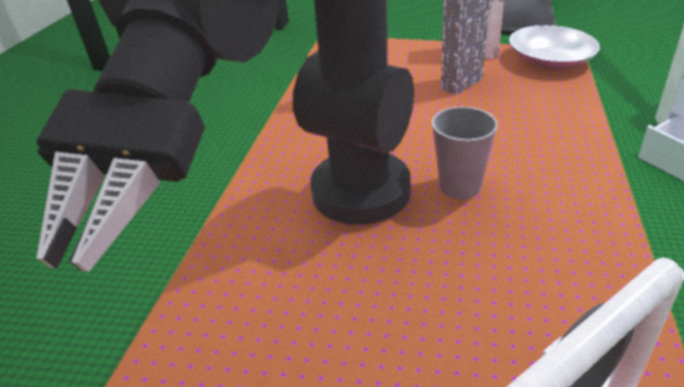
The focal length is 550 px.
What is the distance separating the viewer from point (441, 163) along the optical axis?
750 millimetres

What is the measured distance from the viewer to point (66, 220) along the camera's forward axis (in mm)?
415

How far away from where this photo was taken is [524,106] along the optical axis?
967 millimetres

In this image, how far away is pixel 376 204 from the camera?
0.727 m

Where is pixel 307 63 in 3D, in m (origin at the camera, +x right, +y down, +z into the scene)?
(-0.041, -0.161, 0.688)

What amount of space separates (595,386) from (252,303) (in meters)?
0.382

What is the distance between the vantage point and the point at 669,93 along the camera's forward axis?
7.106 ft

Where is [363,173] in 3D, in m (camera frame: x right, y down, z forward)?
(0.030, -0.026, 0.728)

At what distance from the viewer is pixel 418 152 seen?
2.871ft

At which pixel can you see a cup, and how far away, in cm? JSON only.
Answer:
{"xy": [463, 154], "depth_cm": 71.4}

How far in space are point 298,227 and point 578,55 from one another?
2.406 ft

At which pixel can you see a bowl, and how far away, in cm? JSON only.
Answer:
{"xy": [554, 46], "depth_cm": 114.4}

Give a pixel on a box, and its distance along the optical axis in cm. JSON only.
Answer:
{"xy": [464, 36], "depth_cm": 95.3}

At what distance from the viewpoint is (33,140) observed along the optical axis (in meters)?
2.512

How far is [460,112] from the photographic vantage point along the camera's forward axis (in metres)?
0.767

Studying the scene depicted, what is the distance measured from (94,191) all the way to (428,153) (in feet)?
1.759

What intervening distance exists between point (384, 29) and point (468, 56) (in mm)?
405
